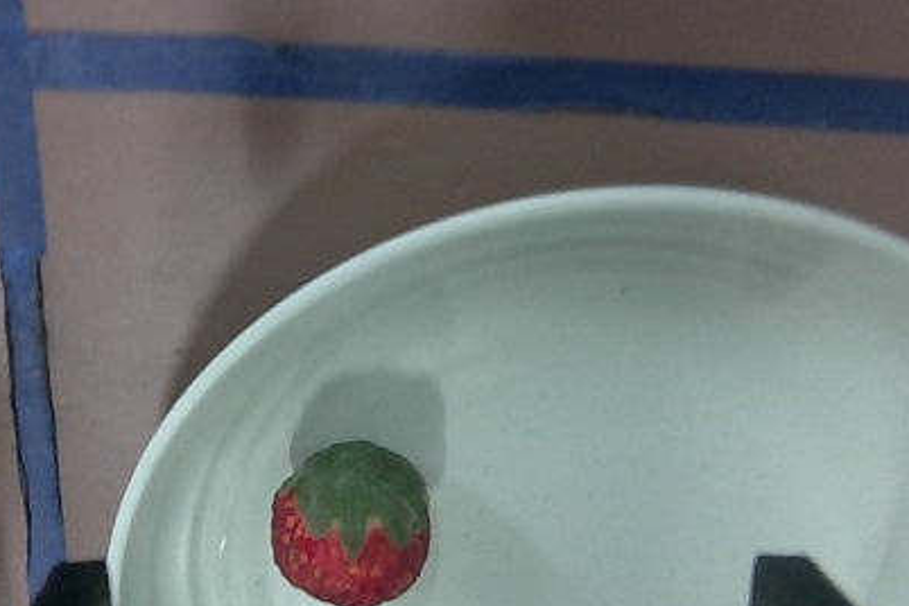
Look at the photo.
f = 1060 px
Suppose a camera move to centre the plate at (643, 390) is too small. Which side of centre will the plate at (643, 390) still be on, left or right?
Right.

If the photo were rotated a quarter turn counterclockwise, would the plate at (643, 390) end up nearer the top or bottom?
Top.

